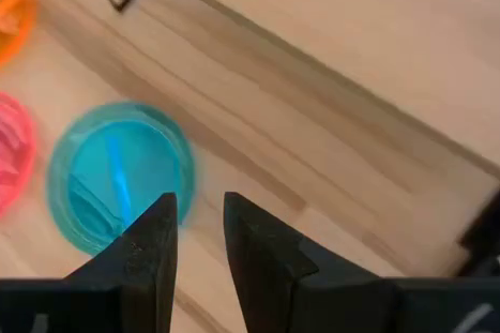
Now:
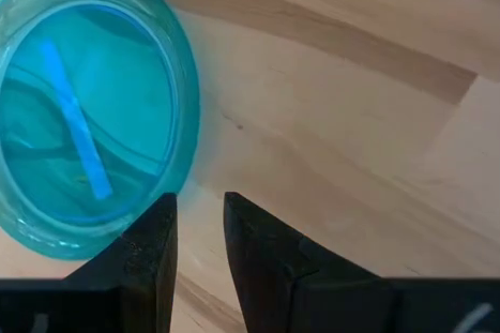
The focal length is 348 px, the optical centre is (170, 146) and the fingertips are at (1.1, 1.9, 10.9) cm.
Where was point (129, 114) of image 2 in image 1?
[152, 187]
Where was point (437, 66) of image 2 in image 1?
[291, 194]
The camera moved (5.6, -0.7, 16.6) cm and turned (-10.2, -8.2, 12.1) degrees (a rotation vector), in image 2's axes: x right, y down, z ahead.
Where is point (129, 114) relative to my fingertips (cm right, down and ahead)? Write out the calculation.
In image 1: (152, 187)
Lens distortion: small
With the camera's turn undone = (152, 187) rotated by (10.2, 8.2, -12.1) degrees = (204, 123)
Disparity in x = 204 - 129 = 75 px
Pixels from centre = 204 - 170 = 34 px
Depth = (focal length · move right - pixels from centre · move ahead) / disparity = (348 · 5.6 - 34 · 16.6) / 75 = (1948.8 - 564.4) / 75 = 1384.4 / 75 = 18.5 cm
Right of the camera = (x - centre x) · depth / focal length = (129 - 170) · 18.5 / 348 = -2.2 cm
Down from the camera = (y - centre y) · depth / focal length = (114 - 146) · 18.5 / 348 = -1.7 cm
Offset = (right, down, depth) - fingertips = (-2.2, -1.7, 18.5) - (1.1, 1.9, 10.9) = (-3.3, -3.6, 7.6) cm
Would closing now pinch that exact spot? no
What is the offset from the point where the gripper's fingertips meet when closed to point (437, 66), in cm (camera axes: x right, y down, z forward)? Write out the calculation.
In image 1: (291, 194)
Lens distortion: small
With the camera's turn undone = (291, 194) rotated by (10.2, 8.2, -12.1) degrees = (351, 100)
Disparity in x = 351 - 437 = -86 px
Pixels from centre = 351 - 170 = 181 px
Depth = (focal length · move right - pixels from centre · move ahead) / disparity = (348 · 5.6 - 181 · 16.6) / (-86) = (1948.8 - 3004.6) / (-86) = -1055.8 / (-86) = 12.3 cm
Right of the camera = (x - centre x) · depth / focal length = (437 - 170) · 12.3 / 348 = 9.4 cm
Down from the camera = (y - centre y) · depth / focal length = (66 - 146) · 12.3 / 348 = -2.8 cm
Offset = (right, down, depth) - fingertips = (9.4, -2.8, 12.3) - (1.1, 1.9, 10.9) = (8.3, -4.7, 1.4) cm
Would closing now pinch that exact spot? no
